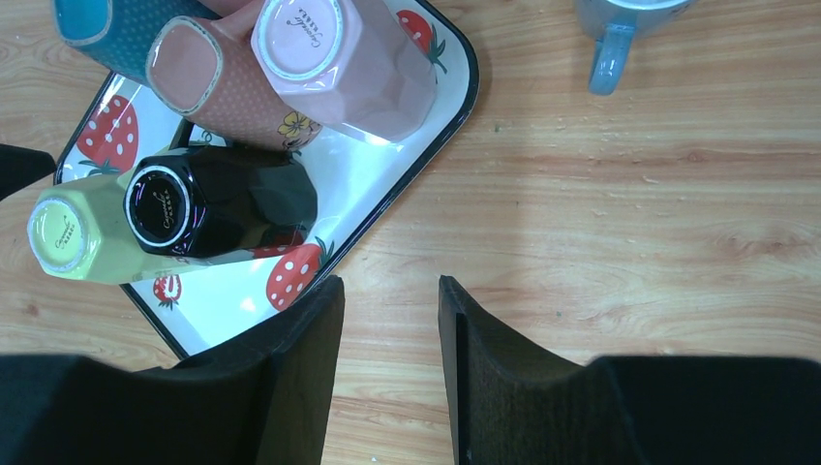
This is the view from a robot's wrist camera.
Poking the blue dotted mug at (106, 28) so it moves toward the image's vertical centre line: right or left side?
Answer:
Left.
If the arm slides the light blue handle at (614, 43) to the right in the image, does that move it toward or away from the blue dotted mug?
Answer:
Away from.
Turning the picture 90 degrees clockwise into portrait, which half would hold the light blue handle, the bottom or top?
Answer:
Bottom.
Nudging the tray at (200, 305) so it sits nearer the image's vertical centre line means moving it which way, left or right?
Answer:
Right.
